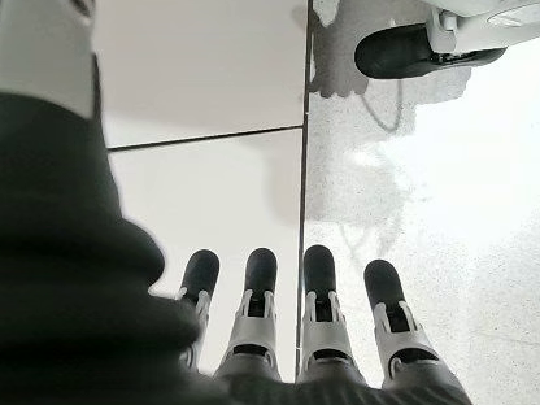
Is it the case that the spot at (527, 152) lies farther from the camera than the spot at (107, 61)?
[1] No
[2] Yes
[2]
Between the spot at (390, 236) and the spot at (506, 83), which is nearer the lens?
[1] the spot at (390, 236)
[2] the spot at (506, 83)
[2]
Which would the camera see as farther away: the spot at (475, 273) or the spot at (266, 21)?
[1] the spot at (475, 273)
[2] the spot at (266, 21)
[1]
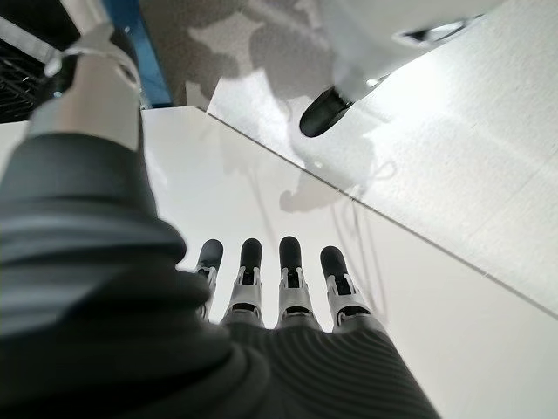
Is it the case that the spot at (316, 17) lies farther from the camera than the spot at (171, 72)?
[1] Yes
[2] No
[2]
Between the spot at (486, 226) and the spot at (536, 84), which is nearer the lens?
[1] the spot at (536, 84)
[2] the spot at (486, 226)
[1]
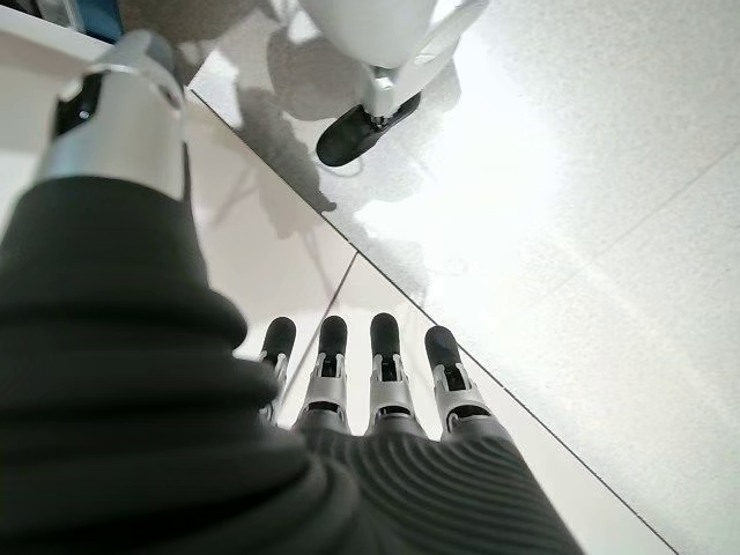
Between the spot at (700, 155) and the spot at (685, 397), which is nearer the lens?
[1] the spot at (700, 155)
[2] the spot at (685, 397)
[1]
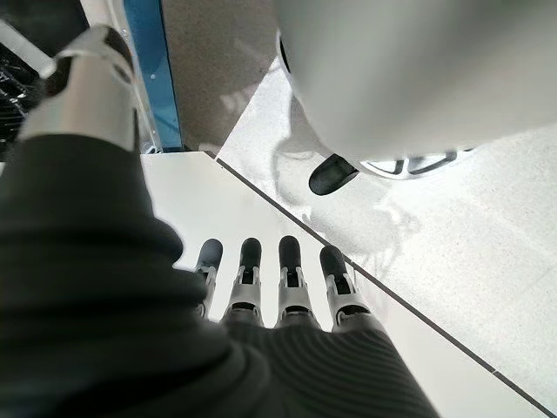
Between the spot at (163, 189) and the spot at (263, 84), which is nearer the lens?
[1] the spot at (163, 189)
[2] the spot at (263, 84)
[1]
